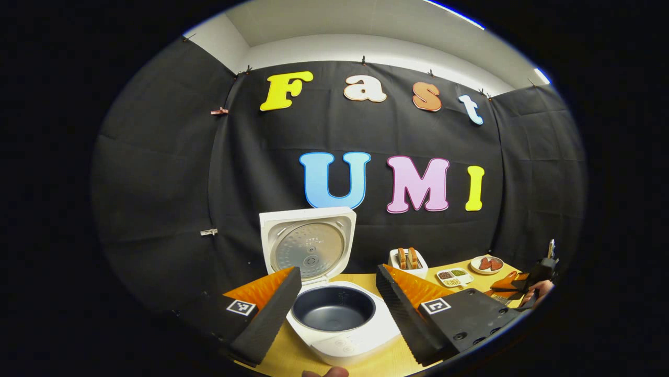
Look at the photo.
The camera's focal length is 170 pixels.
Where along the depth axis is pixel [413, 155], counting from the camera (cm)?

74.5 cm.

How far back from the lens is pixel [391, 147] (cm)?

75.0 cm.

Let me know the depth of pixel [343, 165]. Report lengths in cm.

75.9 cm.

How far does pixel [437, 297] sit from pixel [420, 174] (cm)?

78.6 cm.

